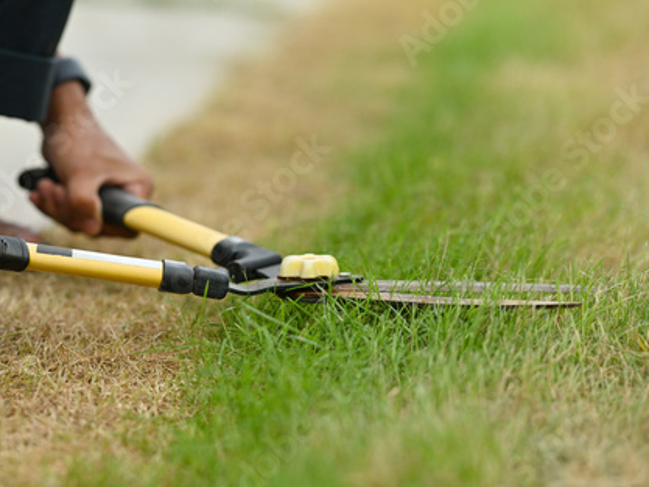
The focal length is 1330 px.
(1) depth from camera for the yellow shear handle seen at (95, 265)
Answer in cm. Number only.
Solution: 111.0
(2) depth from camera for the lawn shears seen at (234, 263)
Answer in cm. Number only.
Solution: 118.0
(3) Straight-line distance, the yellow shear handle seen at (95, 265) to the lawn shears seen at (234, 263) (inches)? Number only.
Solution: 5.3
